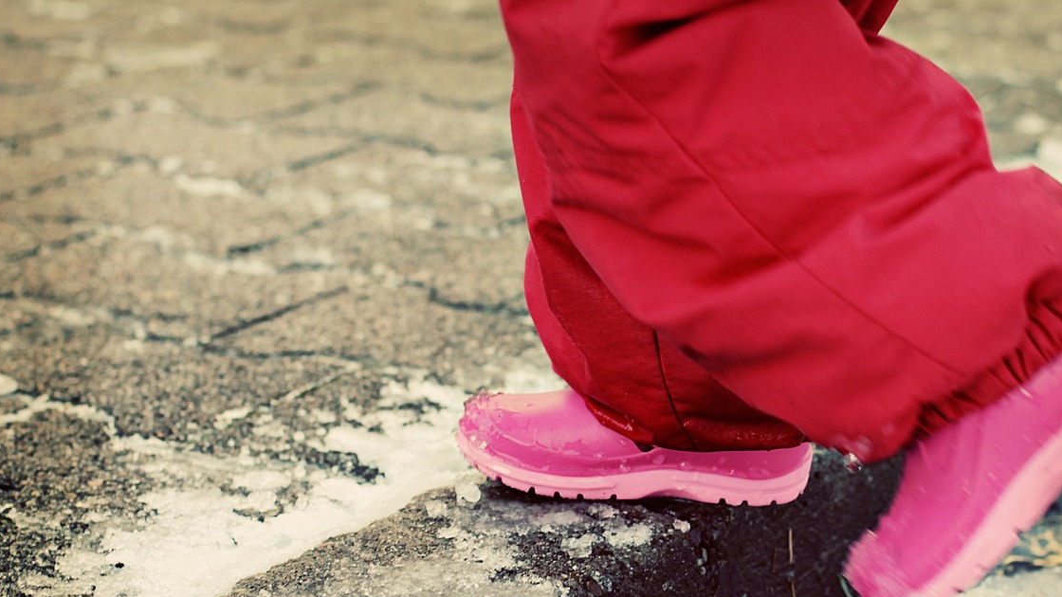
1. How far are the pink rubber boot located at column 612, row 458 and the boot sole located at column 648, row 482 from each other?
2.1 cm
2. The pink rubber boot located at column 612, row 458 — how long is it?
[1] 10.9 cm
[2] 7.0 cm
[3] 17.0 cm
3
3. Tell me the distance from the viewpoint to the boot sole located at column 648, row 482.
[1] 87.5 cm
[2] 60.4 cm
1
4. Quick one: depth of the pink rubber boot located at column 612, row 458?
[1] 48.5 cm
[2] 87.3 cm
2
